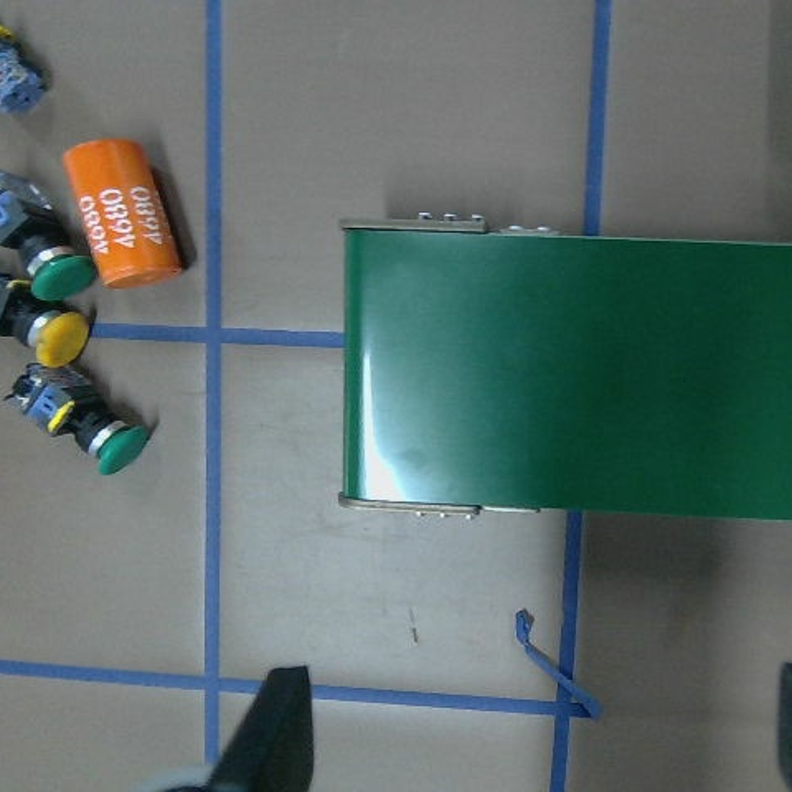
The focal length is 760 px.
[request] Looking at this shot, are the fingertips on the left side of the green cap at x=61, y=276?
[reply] no
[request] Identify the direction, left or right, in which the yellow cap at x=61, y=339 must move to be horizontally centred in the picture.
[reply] right
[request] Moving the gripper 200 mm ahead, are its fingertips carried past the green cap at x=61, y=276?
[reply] no
